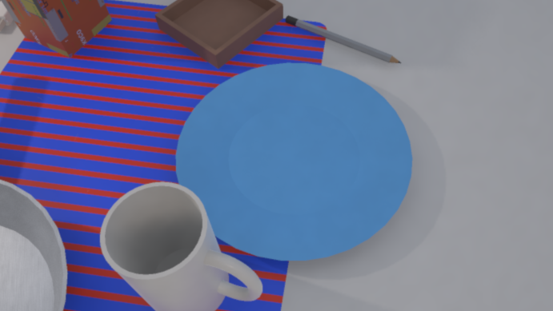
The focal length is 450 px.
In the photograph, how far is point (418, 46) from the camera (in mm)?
530

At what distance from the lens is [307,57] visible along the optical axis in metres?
0.524

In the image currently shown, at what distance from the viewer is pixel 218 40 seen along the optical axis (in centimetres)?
53.9

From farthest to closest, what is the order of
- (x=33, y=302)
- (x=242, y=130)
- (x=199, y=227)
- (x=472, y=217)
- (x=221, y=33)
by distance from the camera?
1. (x=221, y=33)
2. (x=242, y=130)
3. (x=472, y=217)
4. (x=33, y=302)
5. (x=199, y=227)

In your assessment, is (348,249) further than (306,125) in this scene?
No

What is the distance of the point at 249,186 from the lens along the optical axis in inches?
16.90

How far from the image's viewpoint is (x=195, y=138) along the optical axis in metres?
0.449

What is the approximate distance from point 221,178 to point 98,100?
174 mm

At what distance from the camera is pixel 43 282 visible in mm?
386

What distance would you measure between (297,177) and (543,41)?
352 mm

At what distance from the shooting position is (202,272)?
305 mm

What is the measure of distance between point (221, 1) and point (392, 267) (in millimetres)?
386

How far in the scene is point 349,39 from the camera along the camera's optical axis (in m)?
0.526

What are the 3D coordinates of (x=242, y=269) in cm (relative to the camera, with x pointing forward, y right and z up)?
(29.4, -2.2, -7.4)

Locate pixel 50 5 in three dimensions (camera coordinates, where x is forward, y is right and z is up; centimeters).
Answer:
(48.2, -23.3, 15.5)

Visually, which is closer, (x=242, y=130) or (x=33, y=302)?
(x=33, y=302)

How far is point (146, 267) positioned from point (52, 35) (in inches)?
11.74
